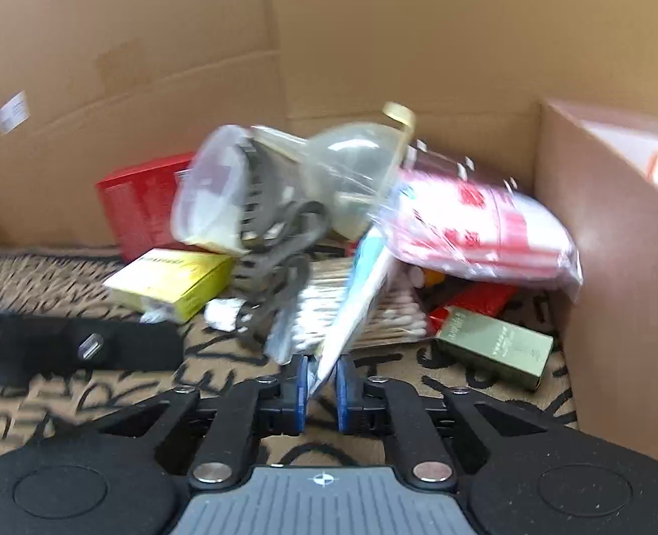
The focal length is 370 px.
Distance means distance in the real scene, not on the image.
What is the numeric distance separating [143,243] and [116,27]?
0.754 ft

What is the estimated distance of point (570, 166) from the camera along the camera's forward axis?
181 millimetres

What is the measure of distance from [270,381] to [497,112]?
0.255 m

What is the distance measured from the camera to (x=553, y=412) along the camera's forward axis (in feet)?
0.514

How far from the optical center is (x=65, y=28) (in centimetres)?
27.2

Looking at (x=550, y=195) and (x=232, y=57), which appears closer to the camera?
(x=550, y=195)

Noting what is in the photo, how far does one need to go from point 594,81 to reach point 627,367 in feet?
0.737

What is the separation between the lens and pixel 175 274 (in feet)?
0.938

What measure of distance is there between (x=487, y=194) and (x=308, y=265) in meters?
0.116

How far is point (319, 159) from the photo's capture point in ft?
0.820

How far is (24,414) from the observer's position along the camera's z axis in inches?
7.56

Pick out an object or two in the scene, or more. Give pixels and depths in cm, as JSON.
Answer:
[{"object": "small green box", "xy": [496, 345], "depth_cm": 17.7}, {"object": "tube", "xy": [353, 295], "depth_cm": 16.5}, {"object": "container wall", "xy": [624, 270], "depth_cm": 11.7}]

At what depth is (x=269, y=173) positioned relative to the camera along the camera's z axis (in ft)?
0.706

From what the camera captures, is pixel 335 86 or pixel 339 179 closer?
pixel 339 179

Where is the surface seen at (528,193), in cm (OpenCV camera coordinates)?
(16.1, -6.0, 26.9)

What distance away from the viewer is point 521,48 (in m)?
0.214

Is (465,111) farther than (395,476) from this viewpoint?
Yes

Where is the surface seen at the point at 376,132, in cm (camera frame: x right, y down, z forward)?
(3.2, -9.1, 24.1)
